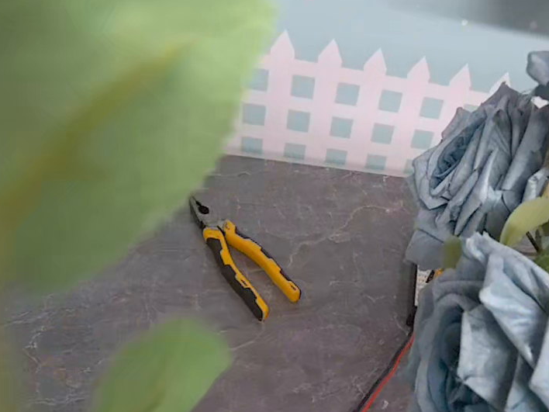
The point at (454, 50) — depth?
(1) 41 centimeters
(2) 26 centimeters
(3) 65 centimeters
3
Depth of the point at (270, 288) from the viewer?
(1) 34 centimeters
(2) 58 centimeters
2
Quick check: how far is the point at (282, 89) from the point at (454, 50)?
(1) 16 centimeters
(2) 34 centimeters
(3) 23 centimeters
3
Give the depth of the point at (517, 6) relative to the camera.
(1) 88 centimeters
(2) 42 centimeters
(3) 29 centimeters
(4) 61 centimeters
4
